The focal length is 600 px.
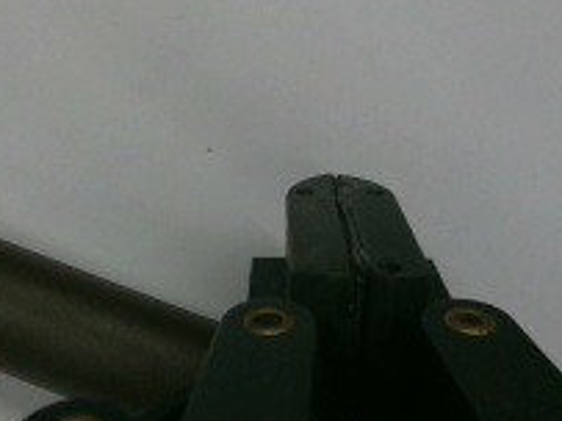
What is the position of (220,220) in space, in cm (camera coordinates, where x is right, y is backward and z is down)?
(-1.2, -12.0, 0.2)

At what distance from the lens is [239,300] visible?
0.115 metres

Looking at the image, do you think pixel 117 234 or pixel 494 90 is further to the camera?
pixel 494 90

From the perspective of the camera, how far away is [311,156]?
5.10 inches

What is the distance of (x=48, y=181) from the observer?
116mm

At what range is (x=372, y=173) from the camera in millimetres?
132

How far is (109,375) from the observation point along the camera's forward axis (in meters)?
0.079

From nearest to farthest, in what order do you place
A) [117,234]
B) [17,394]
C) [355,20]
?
[17,394]
[117,234]
[355,20]

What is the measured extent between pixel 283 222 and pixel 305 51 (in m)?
0.043

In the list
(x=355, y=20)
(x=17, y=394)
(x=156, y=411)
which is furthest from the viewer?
(x=355, y=20)

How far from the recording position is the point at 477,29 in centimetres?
15.3

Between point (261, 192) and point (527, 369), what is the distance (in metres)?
0.071

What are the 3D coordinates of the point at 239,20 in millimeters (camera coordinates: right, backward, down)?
(-10, -139, -44)

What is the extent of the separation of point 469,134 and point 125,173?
79 millimetres

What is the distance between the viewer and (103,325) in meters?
0.080

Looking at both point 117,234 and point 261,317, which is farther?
point 117,234

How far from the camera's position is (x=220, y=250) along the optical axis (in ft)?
0.387

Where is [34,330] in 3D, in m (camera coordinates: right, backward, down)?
(-0.032, -0.079, 0.016)

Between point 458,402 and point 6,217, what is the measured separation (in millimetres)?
87

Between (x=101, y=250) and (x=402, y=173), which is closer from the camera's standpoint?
(x=101, y=250)

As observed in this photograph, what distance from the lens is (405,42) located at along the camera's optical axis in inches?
5.77

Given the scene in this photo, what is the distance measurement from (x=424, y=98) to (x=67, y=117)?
0.080 m

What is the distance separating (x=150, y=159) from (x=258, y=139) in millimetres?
23
